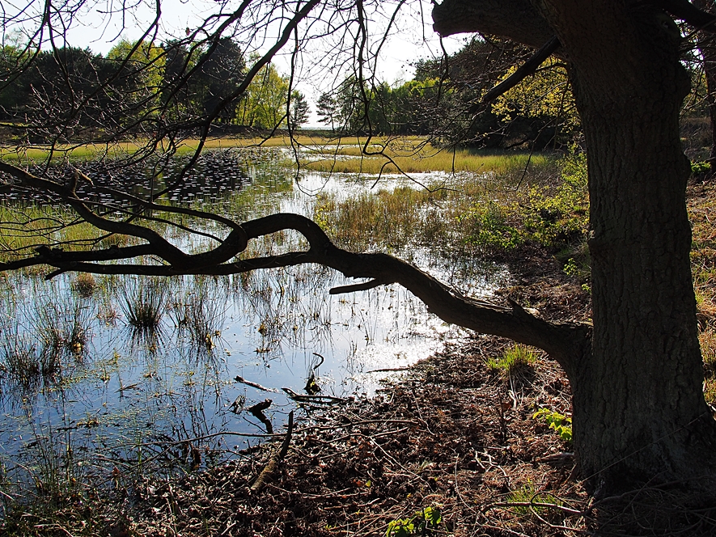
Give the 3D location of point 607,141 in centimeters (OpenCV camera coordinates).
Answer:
(126, -64, 285)

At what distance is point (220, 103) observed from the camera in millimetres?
3319

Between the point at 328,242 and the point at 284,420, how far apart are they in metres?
2.53

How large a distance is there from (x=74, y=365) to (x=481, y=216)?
8.28 m

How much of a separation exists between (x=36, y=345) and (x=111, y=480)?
3.40m

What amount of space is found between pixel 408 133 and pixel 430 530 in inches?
153

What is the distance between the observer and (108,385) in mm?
6144

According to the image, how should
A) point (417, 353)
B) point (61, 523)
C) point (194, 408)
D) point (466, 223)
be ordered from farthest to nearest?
1. point (466, 223)
2. point (417, 353)
3. point (194, 408)
4. point (61, 523)

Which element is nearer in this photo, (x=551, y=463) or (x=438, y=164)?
(x=551, y=463)

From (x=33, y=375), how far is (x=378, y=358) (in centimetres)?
378

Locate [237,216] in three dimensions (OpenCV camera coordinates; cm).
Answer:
(-307, -133, 1467)

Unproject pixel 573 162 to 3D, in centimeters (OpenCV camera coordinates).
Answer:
(444, -218, 1164)

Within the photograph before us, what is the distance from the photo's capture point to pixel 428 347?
23.2 ft

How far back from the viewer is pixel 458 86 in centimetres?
481

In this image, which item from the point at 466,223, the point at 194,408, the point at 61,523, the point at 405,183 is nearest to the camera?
the point at 61,523

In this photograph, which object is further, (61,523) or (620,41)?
(61,523)

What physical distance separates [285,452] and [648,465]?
8.92ft

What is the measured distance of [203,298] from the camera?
28.1ft

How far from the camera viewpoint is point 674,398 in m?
2.87

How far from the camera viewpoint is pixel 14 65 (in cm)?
408

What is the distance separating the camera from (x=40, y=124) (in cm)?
329

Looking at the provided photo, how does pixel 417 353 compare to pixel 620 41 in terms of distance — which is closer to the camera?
pixel 620 41

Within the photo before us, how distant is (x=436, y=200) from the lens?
16.4 m
